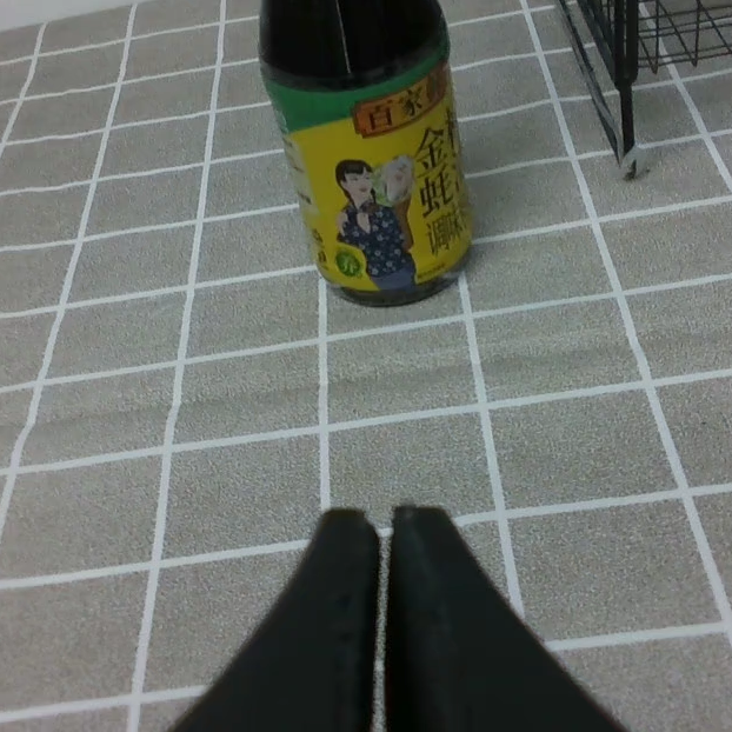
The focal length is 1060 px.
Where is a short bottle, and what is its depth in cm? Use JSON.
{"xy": [365, 119], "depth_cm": 30.0}
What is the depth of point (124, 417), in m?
0.334
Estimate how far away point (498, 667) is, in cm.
8.2
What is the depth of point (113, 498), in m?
0.309
